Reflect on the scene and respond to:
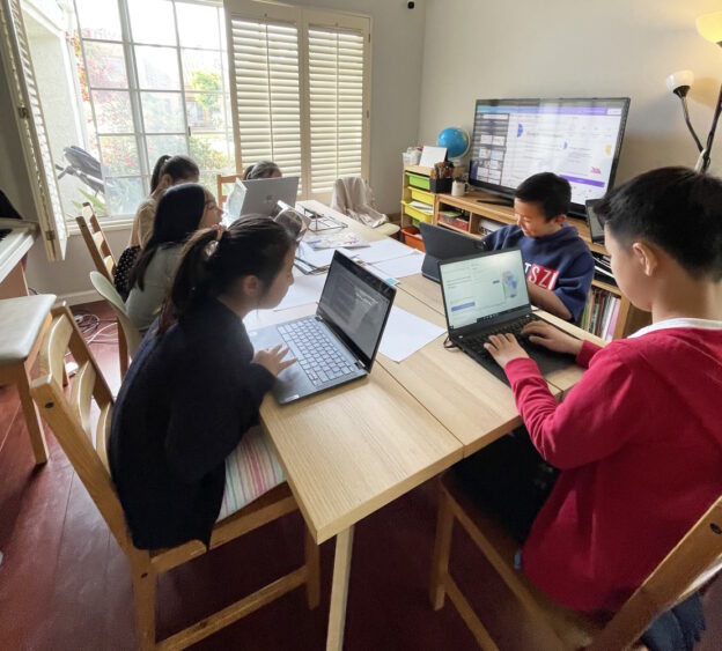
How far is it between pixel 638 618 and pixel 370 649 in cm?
75

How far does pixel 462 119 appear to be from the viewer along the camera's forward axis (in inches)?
139

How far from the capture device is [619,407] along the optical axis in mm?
681

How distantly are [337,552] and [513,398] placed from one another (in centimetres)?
49

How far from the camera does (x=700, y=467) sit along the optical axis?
26.4 inches

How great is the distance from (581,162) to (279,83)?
88.0 inches

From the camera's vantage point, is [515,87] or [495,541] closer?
[495,541]

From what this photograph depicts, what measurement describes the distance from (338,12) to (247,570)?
370 centimetres

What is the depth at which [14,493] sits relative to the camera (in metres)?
1.59

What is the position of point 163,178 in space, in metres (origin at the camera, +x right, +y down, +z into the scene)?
(-0.97, -0.72, 2.09)

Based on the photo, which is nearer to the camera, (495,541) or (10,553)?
(495,541)

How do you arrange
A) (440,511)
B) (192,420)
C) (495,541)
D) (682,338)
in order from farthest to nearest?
(440,511)
(495,541)
(192,420)
(682,338)

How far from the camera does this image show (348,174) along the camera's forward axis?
12.5 feet

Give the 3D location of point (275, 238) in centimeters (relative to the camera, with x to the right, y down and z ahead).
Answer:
(-20, -20, 98)

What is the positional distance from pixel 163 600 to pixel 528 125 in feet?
10.3

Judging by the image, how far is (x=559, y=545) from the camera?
2.63ft

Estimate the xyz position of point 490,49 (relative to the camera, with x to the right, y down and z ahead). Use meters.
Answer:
(0.96, -2.05, 3.16)

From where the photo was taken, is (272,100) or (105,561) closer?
(105,561)

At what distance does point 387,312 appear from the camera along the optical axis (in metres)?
0.95

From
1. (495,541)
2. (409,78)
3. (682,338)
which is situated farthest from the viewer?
(409,78)

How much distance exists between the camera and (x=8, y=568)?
4.37 ft

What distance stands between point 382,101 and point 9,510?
372 cm

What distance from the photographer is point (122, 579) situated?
1.31m
